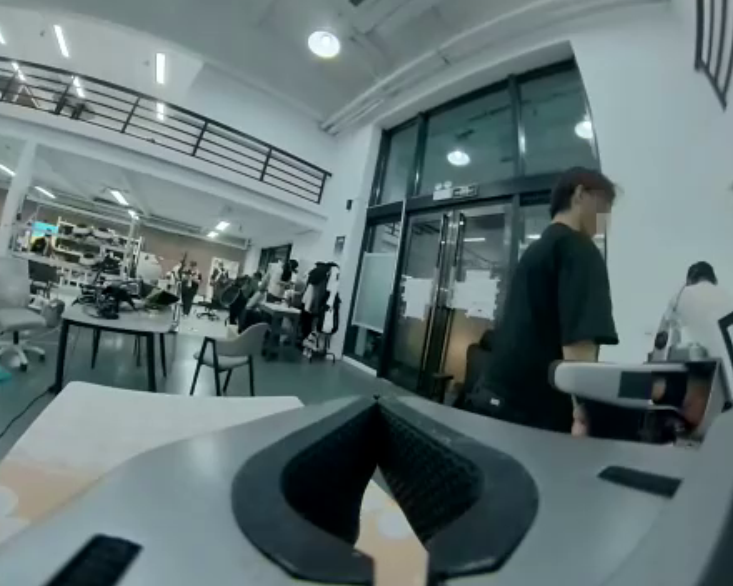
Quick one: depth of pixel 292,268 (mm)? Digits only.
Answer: 3877
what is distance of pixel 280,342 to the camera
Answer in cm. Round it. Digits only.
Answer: 372
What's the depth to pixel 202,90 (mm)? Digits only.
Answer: 2823
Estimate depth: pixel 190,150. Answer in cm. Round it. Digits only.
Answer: 302
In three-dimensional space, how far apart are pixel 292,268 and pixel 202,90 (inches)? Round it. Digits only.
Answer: 130
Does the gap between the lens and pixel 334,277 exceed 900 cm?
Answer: no
